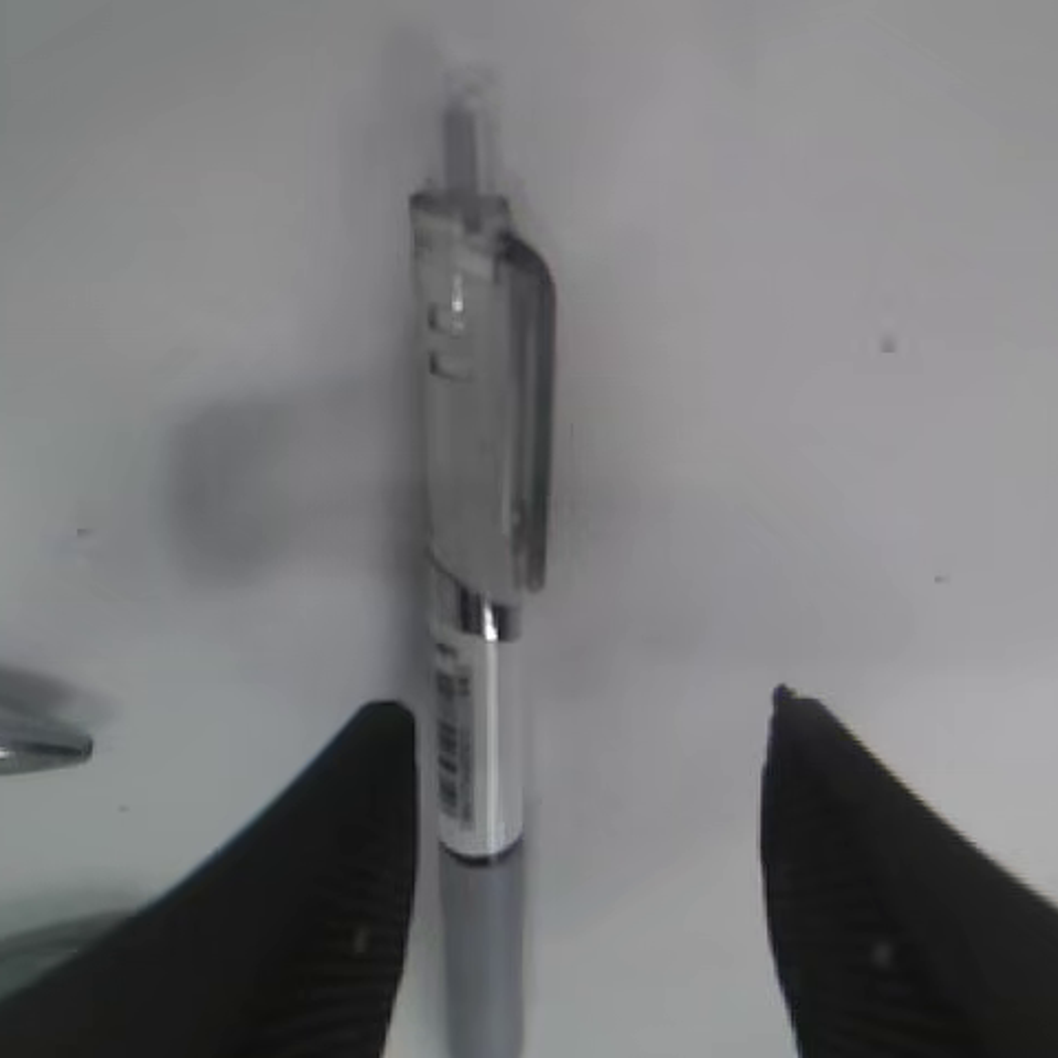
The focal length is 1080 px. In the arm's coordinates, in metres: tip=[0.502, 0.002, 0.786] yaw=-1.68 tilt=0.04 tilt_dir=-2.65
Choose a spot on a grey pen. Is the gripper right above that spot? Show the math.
Grey pen: pixel (472, 664)
Going straight down, the gripper lands at: (587, 658)
Gap right in the picture ≈ -0.015 m
Gap up in the picture ≈ 0.004 m
Picture right, in the arm's axes = (cos(yaw), sin(yaw)) = (cos(-1.68), sin(-1.68)) = (-0.109, -0.994)
Picture up, in the arm's axes = (-sin(yaw), cos(yaw)) = (0.994, -0.109)
Move = gap right · picture right + gap up · picture up = -0.015 · (-0.109, -0.994) + 0.004 · (0.994, -0.109) = (0.006, 0.014) m
New position = tip + move = (0.502, 0.002) + (0.006, 0.014) = (0.508, 0.016) m
Distance to move = √(0.006² + 0.014²) = 0.015 m
Lined up (within 0.02 m)? 0.015 < 0.02, so yes
